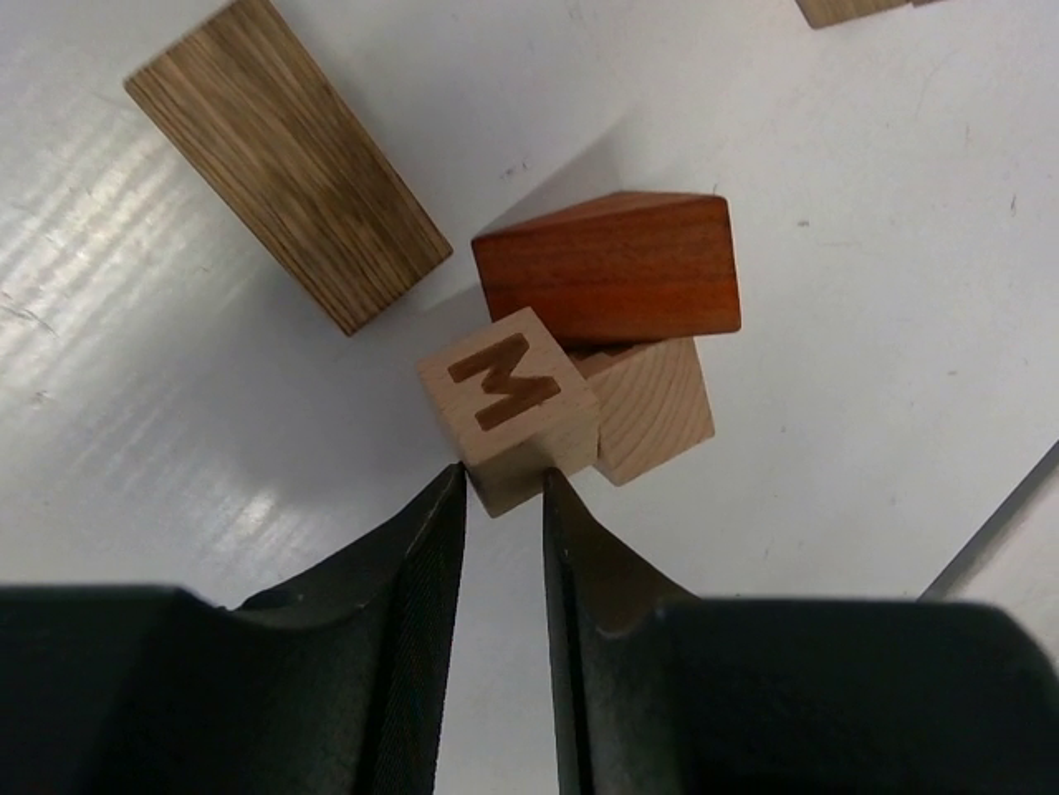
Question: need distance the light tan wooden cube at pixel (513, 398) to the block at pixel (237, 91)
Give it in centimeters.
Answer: Approximately 7.6 cm

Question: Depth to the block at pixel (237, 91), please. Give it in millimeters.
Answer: Approximately 116 mm

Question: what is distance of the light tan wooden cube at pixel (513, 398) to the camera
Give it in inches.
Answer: Approximately 5.3 in

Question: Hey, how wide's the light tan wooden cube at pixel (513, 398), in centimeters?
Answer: Approximately 3.0 cm

